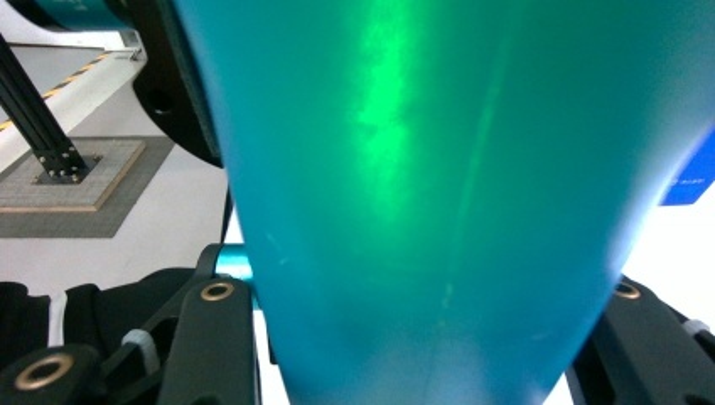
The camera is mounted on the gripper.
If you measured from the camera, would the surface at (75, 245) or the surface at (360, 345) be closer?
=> the surface at (360, 345)
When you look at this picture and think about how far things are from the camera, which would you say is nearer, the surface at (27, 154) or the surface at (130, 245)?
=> the surface at (130, 245)
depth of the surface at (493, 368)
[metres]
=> ~0.06 meters
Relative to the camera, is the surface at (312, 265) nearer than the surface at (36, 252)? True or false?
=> true
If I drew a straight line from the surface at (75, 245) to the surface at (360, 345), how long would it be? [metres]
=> ~1.87 meters
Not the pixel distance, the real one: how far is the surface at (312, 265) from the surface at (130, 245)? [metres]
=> ~1.74 meters
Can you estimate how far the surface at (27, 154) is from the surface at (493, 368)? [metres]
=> ~2.72 meters
